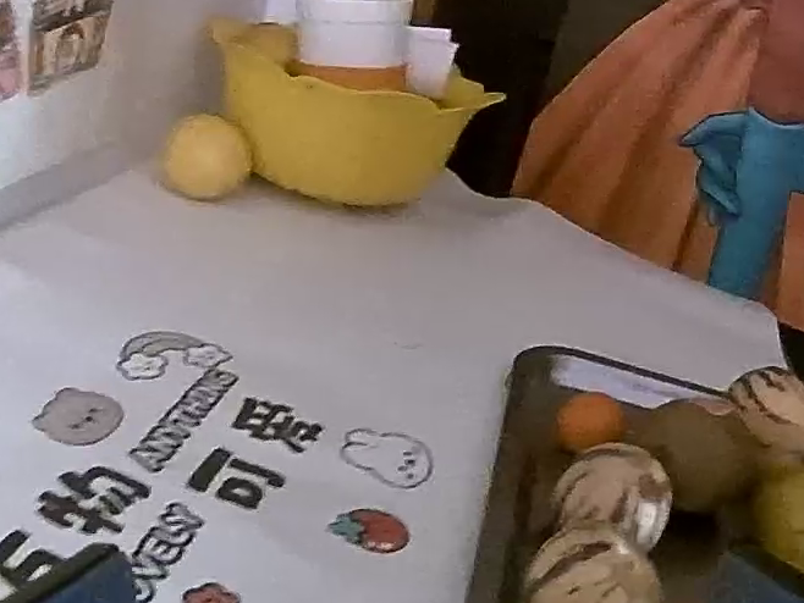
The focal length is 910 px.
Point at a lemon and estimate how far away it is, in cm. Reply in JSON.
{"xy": [205, 156], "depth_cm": 57.3}
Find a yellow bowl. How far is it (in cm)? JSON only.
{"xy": [350, 129], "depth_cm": 58.8}
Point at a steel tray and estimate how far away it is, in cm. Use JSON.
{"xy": [486, 563], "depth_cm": 32.6}
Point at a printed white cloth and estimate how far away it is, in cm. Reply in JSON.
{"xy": [197, 465], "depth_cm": 34.9}
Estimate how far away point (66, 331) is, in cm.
40.3
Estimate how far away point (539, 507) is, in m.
0.388
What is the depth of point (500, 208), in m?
0.746
